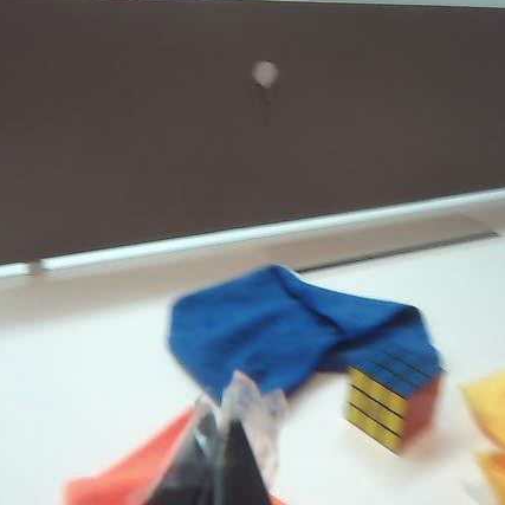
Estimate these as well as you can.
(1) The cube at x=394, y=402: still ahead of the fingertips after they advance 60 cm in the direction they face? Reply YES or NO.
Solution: NO
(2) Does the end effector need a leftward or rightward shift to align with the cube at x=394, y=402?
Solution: I'm going with right.
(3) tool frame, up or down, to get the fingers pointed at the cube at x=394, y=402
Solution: You'd move down.
